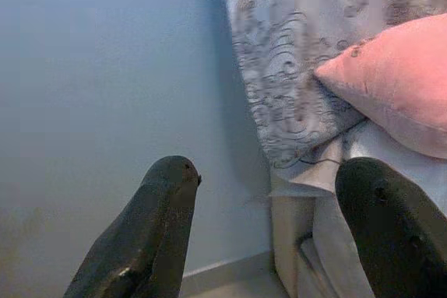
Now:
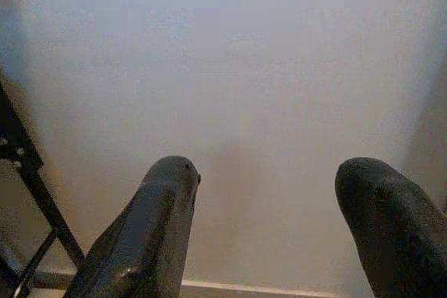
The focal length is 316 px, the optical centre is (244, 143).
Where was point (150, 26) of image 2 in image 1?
out of view
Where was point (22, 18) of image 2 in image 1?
out of view
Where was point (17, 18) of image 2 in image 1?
out of view
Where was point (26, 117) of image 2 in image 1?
out of view
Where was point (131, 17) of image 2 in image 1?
out of view
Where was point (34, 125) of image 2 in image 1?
out of view
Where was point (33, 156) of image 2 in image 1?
out of view
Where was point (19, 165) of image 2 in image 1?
out of view
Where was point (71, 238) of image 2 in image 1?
out of view
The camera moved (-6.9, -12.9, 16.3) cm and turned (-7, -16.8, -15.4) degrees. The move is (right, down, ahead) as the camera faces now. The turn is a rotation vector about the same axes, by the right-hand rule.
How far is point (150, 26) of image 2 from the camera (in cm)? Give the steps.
Same point in image 1: out of view, so can't triangulate
Depth ≈ 42.8 cm
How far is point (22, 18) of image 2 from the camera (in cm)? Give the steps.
Same point in image 1: out of view, so can't triangulate
Depth ≈ 44.3 cm
